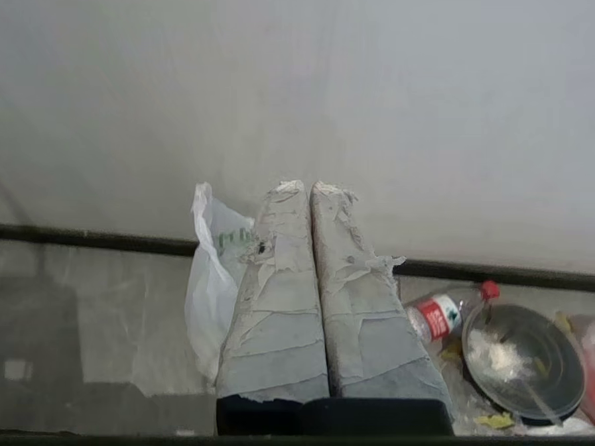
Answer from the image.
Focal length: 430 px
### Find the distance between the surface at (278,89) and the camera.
about 47.1 centimeters

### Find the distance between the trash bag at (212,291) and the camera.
about 51.4 centimeters

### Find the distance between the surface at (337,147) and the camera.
about 54.5 centimeters

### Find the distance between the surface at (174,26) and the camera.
about 41.1 centimeters

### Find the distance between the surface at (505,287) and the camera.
about 80.3 centimeters

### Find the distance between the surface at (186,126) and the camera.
about 52.9 centimeters

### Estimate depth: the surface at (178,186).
about 64.1 centimeters

